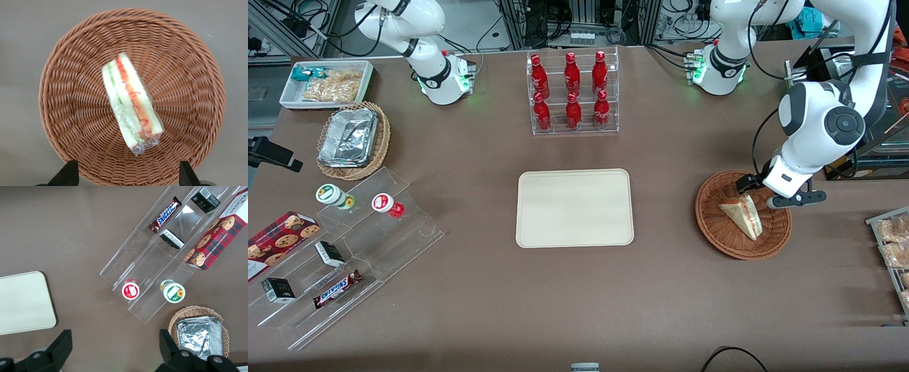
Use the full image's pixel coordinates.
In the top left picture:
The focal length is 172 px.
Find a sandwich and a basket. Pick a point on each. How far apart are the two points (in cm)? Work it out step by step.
Sandwich: at (130, 104), depth ≈ 21.6 cm
Basket: at (66, 111), depth ≈ 30.5 cm
Offset across the image ≈ 12.1 cm
Depth offset = 30.5 − 21.6 = 8.9 cm
Distance = √(offset across the image² + depth offset²) = √(12.1² + 8.9²) = 15.0 cm
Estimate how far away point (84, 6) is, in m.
0.293
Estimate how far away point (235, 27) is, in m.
0.296
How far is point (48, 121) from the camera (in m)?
0.276
